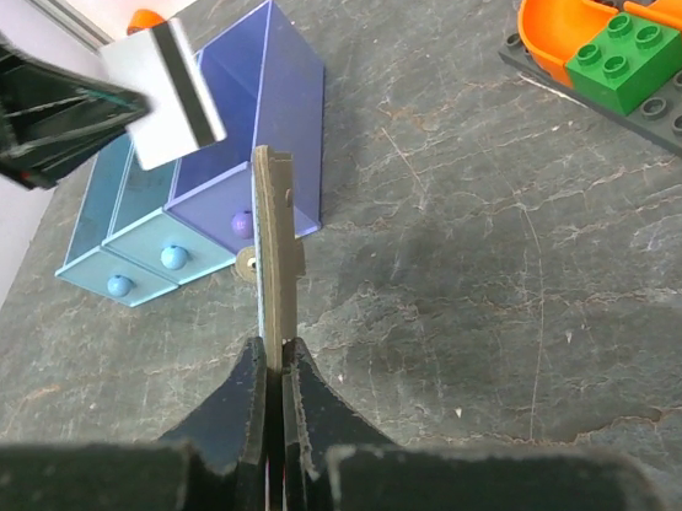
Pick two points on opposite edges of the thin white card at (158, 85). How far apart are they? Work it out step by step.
Physical size ≈ 8.4 cm
Edge pixels: (137, 32), (186, 155)
Size in pixels = √((186 - 137)² + (155 - 32)²) = 132 px
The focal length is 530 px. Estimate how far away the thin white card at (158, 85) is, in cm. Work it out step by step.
Depth = focal length · physical size / size in pixels = 530 · 8.4 / 132 = 33.7 cm
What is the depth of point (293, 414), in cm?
9.1
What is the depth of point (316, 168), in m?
0.38
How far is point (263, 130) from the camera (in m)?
0.33
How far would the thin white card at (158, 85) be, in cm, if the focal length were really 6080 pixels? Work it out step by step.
Depth = focal length · physical size / size in pixels = 6080 · 8.4 / 132 = 386.9 cm
